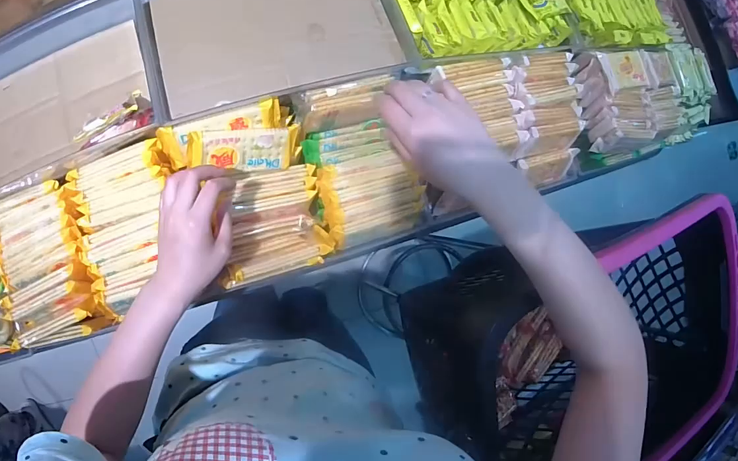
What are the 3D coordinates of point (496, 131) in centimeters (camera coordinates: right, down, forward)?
(17.3, -13.1, 51.7)

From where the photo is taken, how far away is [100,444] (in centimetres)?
27.9

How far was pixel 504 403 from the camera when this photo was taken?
2.156 ft

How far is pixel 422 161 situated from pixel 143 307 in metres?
0.279

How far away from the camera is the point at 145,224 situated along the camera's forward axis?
403 millimetres

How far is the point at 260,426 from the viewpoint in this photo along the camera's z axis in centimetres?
22.2

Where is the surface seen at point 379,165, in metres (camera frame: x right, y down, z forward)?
(0.015, -0.083, 0.522)

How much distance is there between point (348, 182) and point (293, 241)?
10.0 centimetres

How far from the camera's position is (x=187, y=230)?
32.8 centimetres

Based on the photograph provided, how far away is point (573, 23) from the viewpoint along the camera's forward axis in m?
0.535

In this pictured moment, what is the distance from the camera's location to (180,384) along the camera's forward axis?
0.395 meters

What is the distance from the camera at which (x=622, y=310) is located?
29.0 cm

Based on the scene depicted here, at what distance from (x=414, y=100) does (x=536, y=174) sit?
14.35 inches

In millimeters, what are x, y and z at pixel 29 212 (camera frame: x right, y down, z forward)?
(-406, -27, 366)

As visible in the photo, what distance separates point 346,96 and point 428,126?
162 millimetres

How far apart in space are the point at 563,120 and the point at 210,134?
0.500m

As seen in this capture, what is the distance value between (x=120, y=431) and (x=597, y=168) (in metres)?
0.776

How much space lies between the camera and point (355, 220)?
1.656 ft
